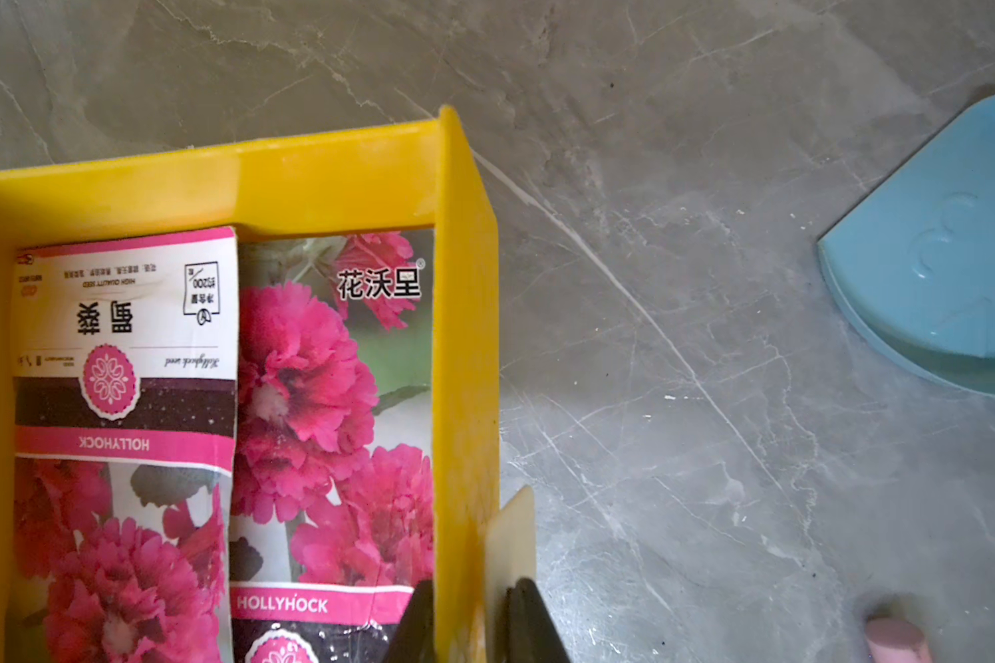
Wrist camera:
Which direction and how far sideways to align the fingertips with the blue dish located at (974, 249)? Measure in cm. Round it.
right 29 cm

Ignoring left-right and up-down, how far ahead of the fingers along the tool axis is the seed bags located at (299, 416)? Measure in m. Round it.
0.07 m

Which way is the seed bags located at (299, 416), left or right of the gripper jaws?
left

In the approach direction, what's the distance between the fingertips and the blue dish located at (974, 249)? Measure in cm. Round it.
19 cm

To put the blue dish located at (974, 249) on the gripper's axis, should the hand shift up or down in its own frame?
up

